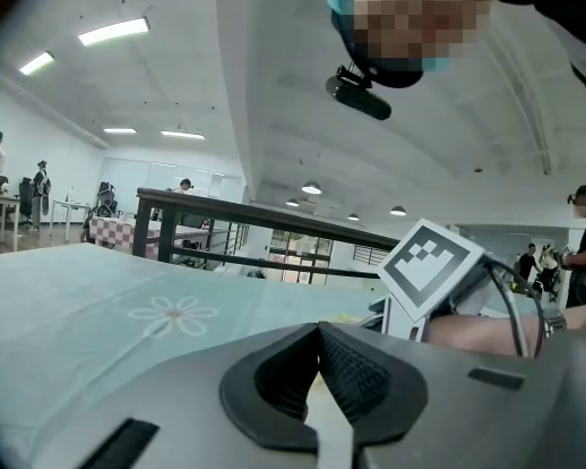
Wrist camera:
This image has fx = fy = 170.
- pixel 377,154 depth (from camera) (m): 4.13
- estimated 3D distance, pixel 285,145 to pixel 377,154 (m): 2.61
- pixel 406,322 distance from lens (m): 0.09
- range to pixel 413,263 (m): 0.11
